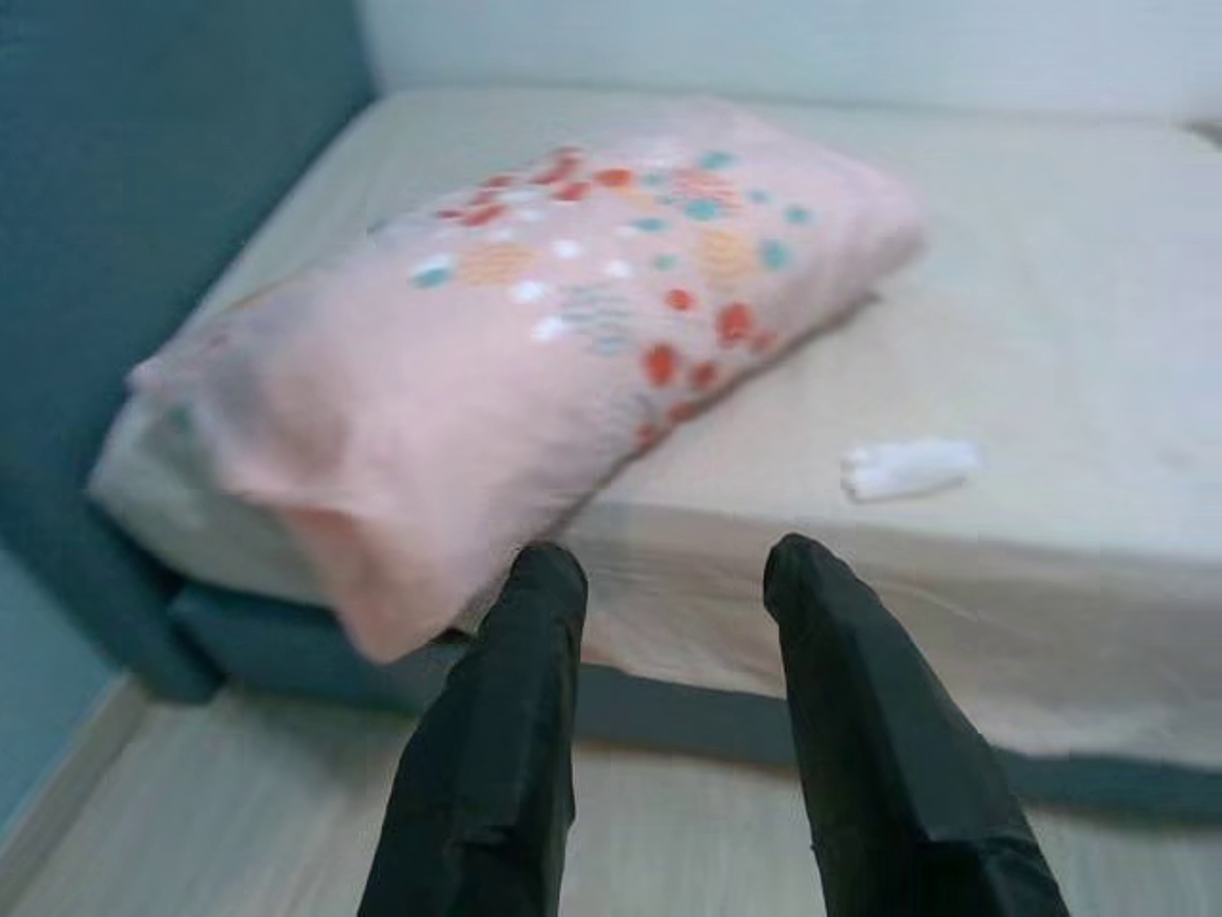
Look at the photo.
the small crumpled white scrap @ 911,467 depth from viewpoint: 0.61 metres.
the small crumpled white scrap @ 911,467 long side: 0.11 metres.
